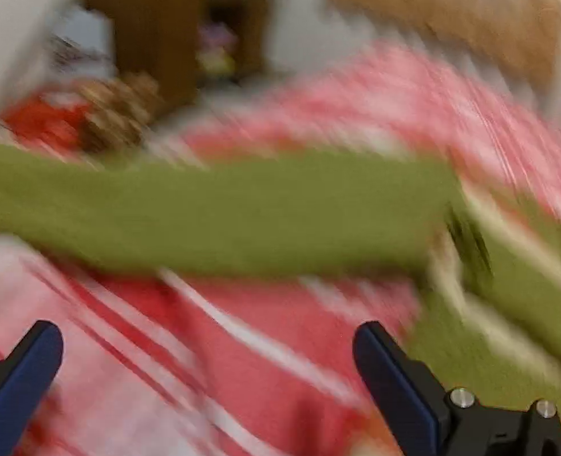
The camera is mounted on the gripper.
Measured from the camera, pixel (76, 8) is 1.154 metres away.
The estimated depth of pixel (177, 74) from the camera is 1.429 metres.
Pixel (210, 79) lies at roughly 1.765 metres from the camera.
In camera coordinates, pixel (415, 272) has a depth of 0.185 metres.
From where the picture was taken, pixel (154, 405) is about 0.110 metres away.
